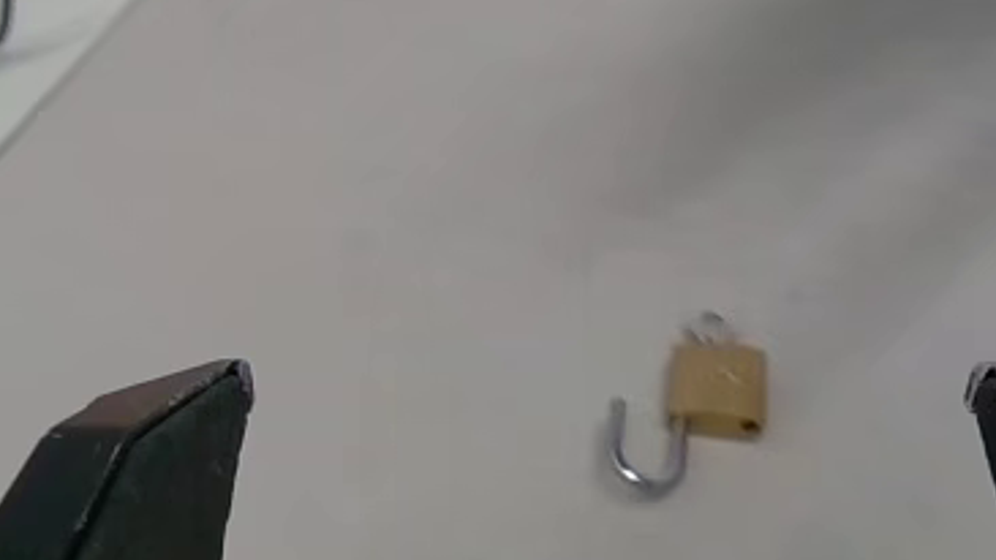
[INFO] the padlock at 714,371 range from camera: 0.26 m
